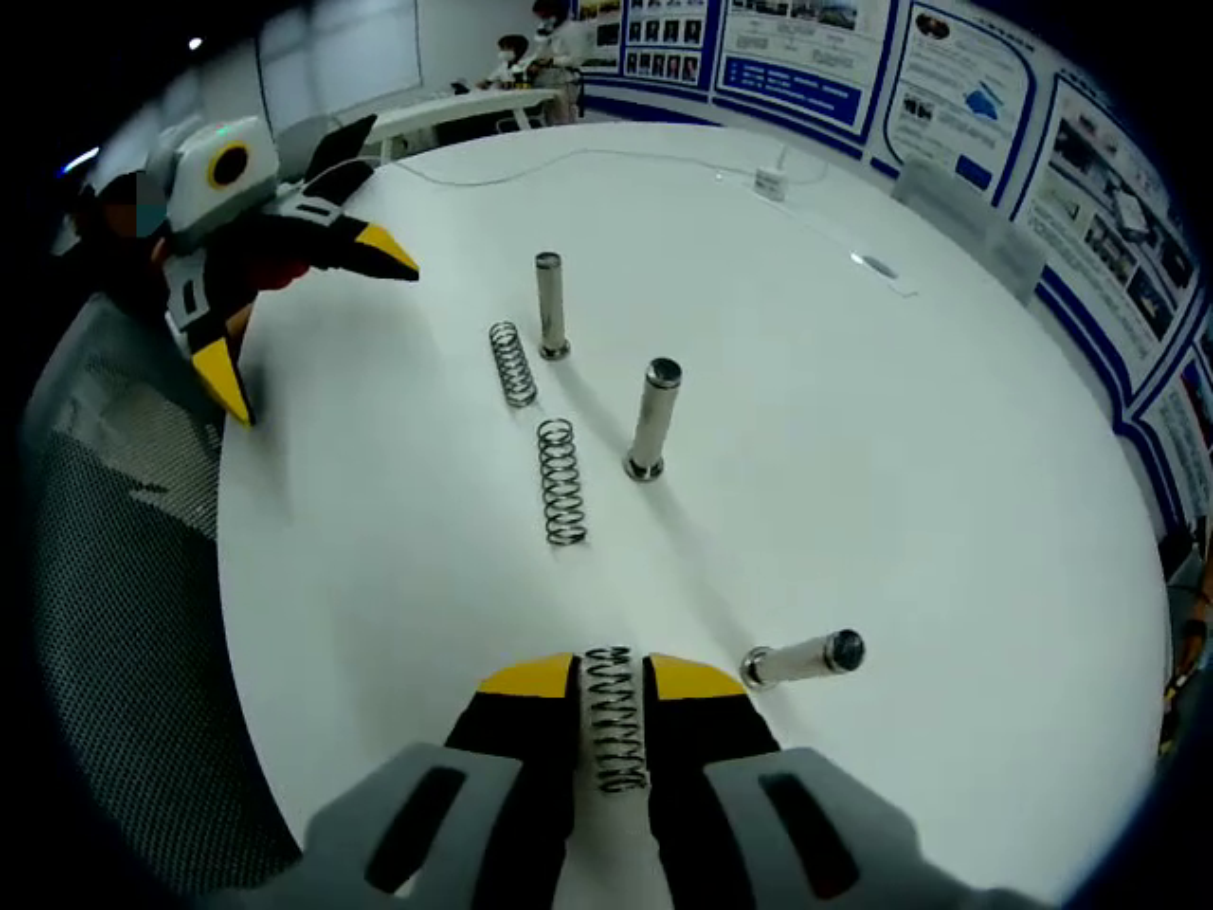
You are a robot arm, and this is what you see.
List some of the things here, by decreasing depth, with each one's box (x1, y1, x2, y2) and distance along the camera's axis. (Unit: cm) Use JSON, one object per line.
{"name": "white power adapter", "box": [754, 144, 788, 203], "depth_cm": 36.2}
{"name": "silver metal pin", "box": [536, 252, 570, 360], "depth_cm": 19.7}
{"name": "white table", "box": [218, 123, 1166, 899], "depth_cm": 19.3}
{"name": "silver metal pin", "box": [625, 358, 682, 482], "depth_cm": 12.1}
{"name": "silver metal pin", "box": [739, 629, 866, 692], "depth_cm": 8.0}

